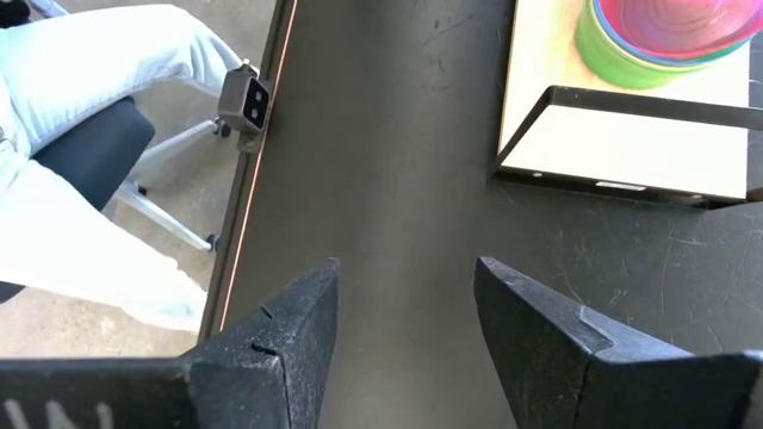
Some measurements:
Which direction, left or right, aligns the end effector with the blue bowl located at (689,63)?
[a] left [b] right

[b]

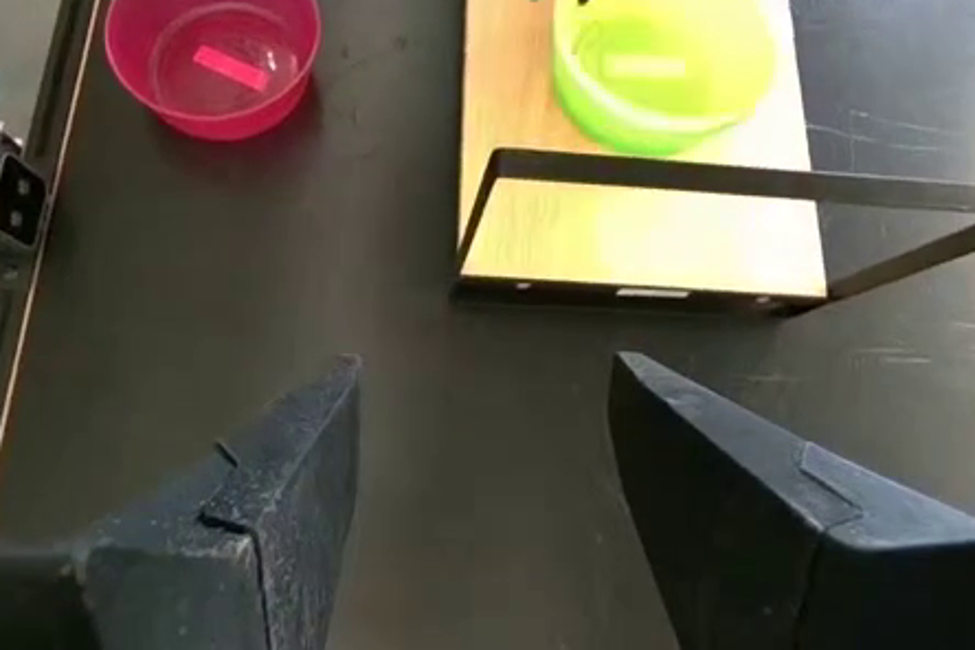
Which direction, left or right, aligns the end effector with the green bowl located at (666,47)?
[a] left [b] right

[b]

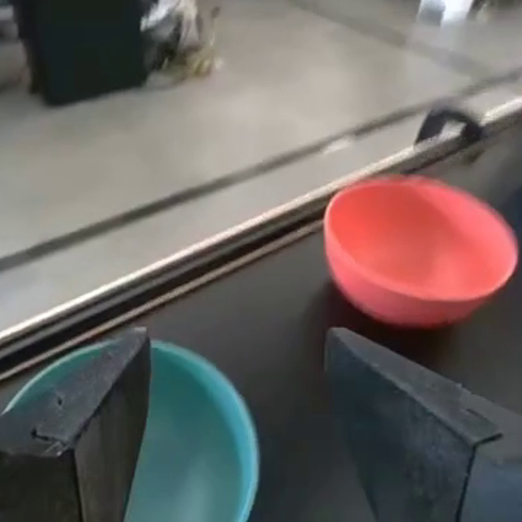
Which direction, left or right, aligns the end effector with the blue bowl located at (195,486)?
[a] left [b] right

[a]

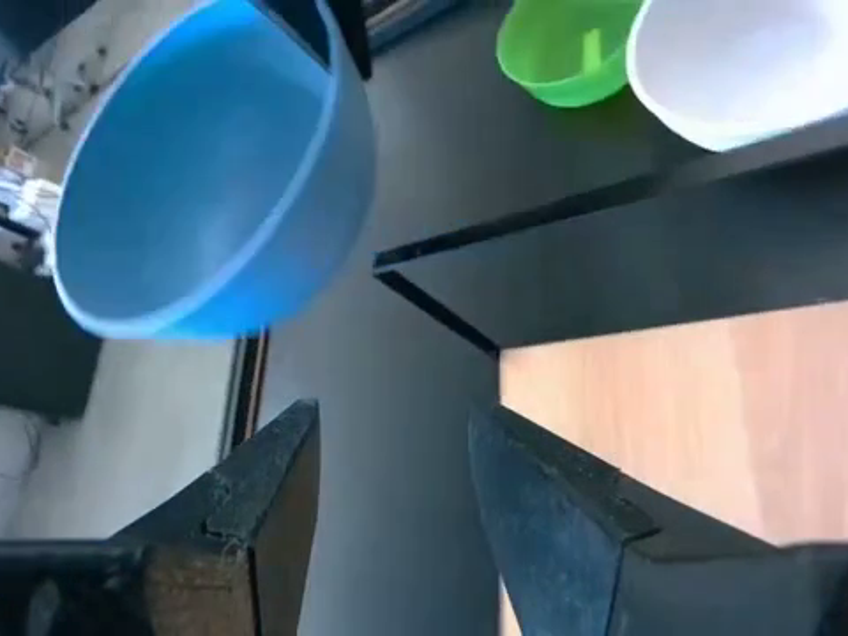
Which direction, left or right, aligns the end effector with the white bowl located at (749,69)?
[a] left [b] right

[b]

